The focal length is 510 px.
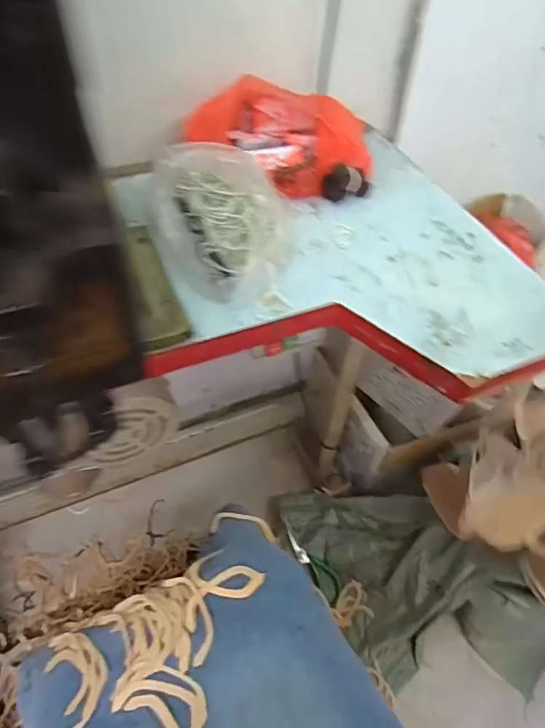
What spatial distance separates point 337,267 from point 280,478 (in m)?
0.739

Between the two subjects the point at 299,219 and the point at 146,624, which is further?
the point at 299,219

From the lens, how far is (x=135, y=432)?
624mm

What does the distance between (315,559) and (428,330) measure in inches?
27.46

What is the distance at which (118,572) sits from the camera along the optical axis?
1060 millimetres

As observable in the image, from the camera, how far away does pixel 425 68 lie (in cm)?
144.2

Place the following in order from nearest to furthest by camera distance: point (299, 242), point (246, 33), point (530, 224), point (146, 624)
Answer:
point (146, 624)
point (299, 242)
point (246, 33)
point (530, 224)

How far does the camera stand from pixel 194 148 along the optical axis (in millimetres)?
538

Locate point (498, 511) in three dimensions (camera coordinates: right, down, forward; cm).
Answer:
(34.1, 22.3, 76.8)

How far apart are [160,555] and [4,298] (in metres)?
1.053

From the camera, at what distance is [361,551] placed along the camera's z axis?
1.036 metres

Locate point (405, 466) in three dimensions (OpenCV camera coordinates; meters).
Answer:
(0.278, 0.214, 1.059)

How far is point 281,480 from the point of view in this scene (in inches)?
47.98

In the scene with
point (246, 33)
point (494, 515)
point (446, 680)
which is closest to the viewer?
point (246, 33)

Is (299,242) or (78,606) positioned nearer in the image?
(299,242)

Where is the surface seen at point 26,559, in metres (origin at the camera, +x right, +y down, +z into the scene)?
(-0.518, 0.411, 1.068)

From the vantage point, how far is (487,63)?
135.4 cm

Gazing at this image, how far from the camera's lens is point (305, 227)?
2.043 feet

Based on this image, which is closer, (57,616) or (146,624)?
(146,624)

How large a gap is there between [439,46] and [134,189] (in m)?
1.166

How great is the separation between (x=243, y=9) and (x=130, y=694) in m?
0.819

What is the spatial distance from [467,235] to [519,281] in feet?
0.312

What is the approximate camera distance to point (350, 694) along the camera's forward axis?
465mm
